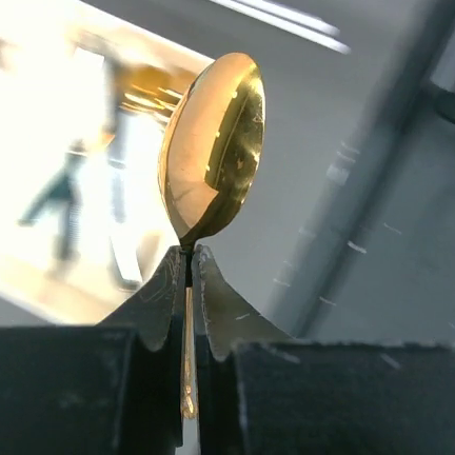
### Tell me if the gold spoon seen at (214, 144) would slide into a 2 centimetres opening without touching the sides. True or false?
false

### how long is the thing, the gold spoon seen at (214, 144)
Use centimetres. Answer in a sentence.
Physically, the gold spoon seen at (214, 144) is about 6 centimetres in length.

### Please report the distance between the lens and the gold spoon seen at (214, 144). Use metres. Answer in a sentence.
From where the picture was taken, the gold spoon seen at (214, 144) is about 0.12 metres away.

